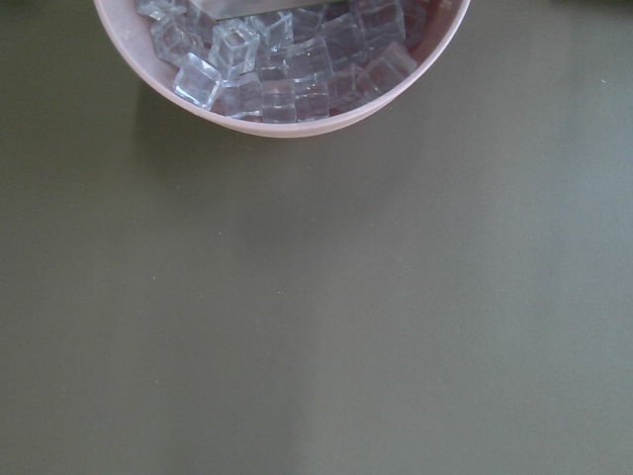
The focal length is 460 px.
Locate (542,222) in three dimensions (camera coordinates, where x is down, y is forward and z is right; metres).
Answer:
(-0.009, 0.311, 0.153)

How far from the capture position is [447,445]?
30.0 centimetres

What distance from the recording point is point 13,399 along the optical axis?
1.020ft

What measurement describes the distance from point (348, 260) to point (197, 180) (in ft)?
0.392

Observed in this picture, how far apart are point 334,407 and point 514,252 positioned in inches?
6.28

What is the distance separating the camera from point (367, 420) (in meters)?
0.303

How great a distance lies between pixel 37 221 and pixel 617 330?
15.91 inches

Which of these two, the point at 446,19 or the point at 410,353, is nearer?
the point at 446,19

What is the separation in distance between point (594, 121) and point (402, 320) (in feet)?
0.631

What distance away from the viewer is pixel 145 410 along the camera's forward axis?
30.8 cm

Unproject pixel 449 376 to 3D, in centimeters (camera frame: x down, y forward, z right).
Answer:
(9.3, 30.4, 8.8)

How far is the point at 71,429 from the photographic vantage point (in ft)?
1.011

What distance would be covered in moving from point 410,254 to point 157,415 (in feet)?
0.664

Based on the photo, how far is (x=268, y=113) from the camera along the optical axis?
0.269m

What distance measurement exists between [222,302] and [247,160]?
0.327 ft

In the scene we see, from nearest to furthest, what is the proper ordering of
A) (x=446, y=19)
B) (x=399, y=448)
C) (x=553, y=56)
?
(x=446, y=19)
(x=399, y=448)
(x=553, y=56)

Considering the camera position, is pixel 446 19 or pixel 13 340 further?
pixel 13 340

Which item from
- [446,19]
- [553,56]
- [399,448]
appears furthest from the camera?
[553,56]

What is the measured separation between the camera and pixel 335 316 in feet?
1.017

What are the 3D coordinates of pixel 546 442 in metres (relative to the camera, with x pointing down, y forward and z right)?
(0.135, 0.298, 0.150)

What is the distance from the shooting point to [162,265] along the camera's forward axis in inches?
12.44

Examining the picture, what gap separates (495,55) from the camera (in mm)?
322
